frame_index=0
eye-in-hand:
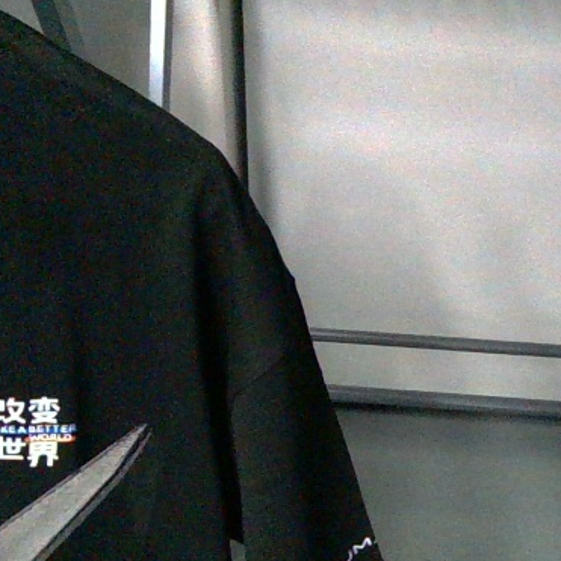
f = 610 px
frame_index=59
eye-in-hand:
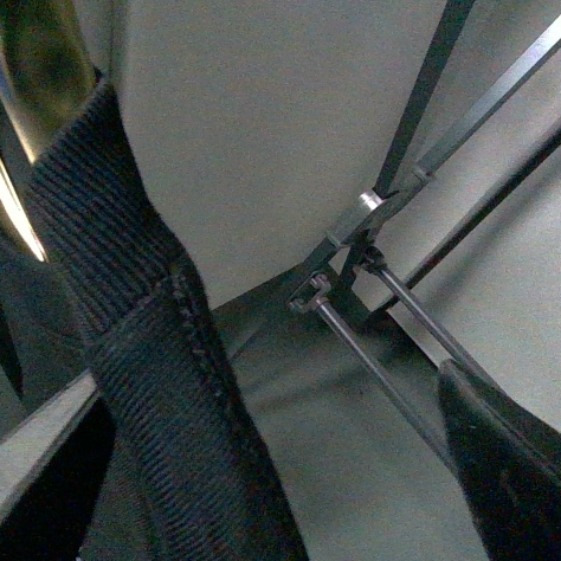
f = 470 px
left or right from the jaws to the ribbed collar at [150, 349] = left
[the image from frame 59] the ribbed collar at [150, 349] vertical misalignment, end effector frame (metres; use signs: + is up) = 0.024
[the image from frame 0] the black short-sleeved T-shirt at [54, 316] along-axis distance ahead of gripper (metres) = 0.199
